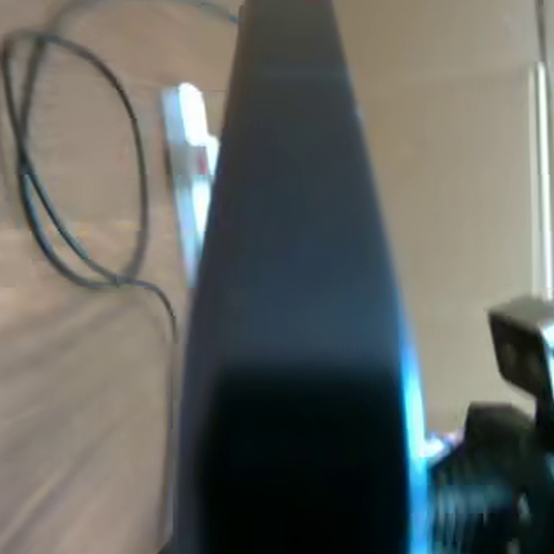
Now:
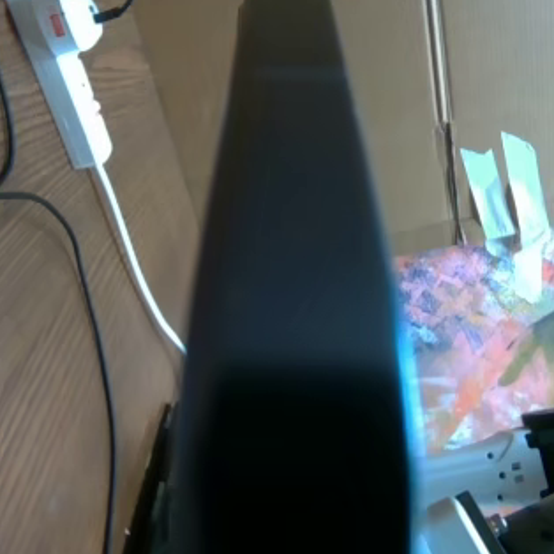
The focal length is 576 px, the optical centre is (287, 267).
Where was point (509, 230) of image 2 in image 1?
out of view
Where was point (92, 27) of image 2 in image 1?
hidden
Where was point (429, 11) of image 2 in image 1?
[539, 200]
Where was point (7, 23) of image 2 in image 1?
[164, 159]
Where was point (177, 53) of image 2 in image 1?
hidden
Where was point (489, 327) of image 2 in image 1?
out of view
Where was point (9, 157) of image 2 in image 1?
[137, 263]
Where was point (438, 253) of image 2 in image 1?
hidden
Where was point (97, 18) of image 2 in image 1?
hidden
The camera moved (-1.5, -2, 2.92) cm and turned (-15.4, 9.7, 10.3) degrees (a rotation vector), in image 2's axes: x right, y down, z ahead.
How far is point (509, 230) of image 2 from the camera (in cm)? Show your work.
Same point in image 1: out of view, so can't triangulate
Depth ≈ 101.3 cm
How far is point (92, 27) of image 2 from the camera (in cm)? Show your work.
Same point in image 1: hidden, so can't triangulate
Depth ≈ 49.8 cm
